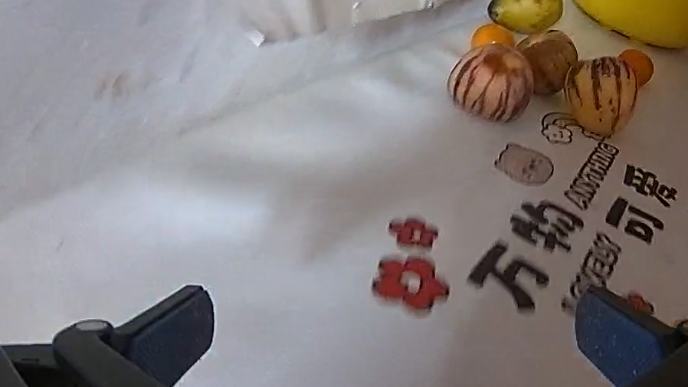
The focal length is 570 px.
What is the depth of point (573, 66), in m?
0.37
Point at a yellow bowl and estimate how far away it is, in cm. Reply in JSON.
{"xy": [663, 8], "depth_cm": 50.7}
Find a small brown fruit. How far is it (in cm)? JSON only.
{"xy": [548, 52], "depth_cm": 37.9}
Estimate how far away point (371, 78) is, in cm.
36.1
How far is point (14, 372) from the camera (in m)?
0.07
